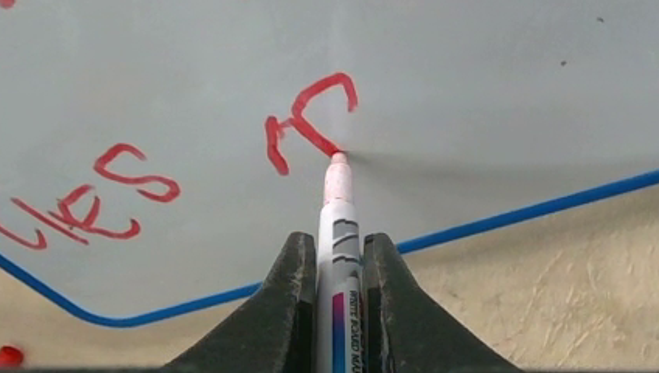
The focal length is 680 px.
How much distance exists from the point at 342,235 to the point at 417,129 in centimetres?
5.1

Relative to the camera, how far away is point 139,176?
214 millimetres

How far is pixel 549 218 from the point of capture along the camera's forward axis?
239 mm

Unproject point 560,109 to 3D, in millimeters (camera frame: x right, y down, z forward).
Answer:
(65, -21, 186)

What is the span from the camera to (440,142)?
198 mm

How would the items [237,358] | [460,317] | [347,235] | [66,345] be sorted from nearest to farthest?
[237,358] < [347,235] < [460,317] < [66,345]

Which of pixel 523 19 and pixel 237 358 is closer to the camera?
pixel 237 358

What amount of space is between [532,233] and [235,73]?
0.406ft

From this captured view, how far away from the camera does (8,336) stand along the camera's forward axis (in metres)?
0.340

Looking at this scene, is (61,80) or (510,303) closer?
(61,80)

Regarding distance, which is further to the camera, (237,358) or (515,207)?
(515,207)

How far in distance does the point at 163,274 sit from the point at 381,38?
0.133 meters

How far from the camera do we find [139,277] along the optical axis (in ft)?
0.845

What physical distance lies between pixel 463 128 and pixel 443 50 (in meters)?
0.029

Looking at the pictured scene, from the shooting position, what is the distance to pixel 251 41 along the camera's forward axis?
17.3cm

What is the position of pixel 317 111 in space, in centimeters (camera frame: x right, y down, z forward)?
(-0.3, -2.1, 19.0)

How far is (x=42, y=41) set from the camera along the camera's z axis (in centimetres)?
17.6

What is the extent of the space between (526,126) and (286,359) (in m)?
0.133

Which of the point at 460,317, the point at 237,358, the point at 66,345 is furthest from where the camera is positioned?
the point at 66,345

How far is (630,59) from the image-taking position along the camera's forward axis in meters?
0.172

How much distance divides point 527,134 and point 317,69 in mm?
64

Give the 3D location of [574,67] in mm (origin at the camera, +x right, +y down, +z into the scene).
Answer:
(64, -31, 175)

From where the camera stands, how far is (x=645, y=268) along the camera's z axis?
222mm
